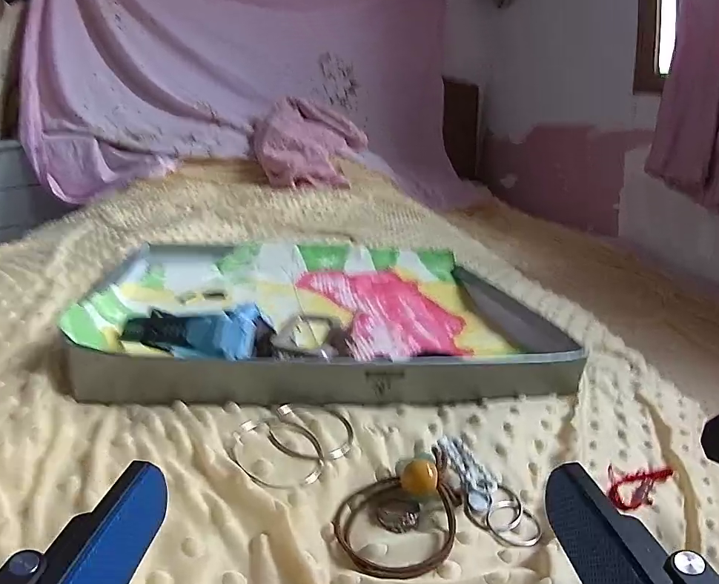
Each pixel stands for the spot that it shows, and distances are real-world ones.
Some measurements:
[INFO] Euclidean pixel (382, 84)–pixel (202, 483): 181.4 cm
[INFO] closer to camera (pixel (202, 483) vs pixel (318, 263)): Pixel (202, 483)
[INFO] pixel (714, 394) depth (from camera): 46.6 cm
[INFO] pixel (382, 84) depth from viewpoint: 172.9 cm
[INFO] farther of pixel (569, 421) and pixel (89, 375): Pixel (569, 421)
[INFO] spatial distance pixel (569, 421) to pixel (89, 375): 29.3 cm
